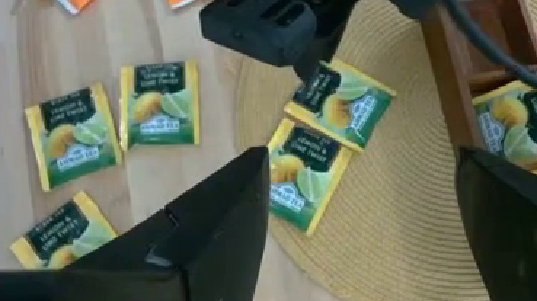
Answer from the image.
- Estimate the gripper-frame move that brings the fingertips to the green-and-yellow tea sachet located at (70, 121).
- Move the gripper 8.9 inches left, 4.2 inches down and 10.4 inches forward.
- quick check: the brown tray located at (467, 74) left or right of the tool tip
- Pretty sure it's right.
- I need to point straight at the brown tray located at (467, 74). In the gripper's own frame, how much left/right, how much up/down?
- To center the brown tray located at (467, 74) on the tool axis, the gripper moves 4.2 inches right and 2.9 inches down.
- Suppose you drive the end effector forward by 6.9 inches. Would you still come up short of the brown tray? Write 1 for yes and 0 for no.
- 1
